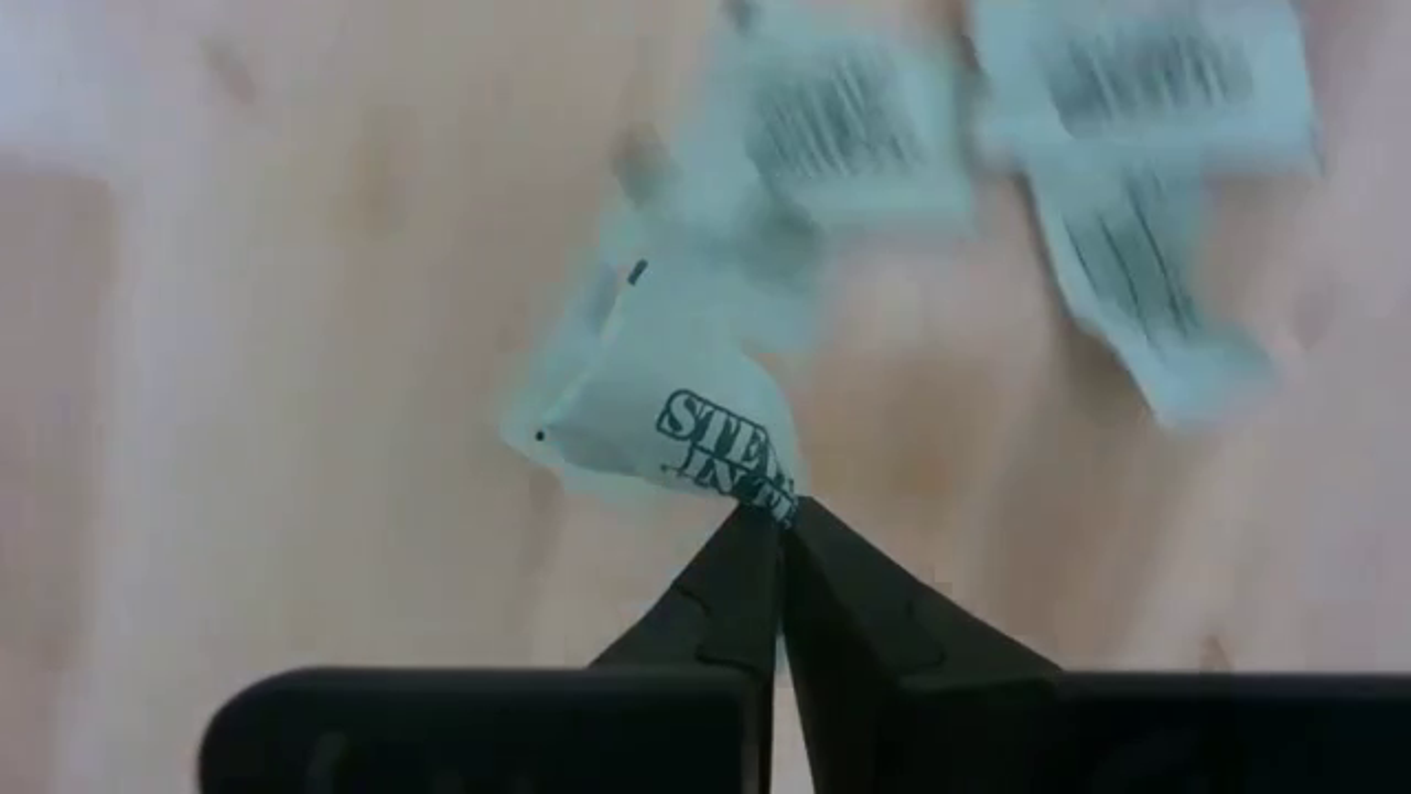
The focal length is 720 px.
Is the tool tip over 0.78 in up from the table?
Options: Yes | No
Yes
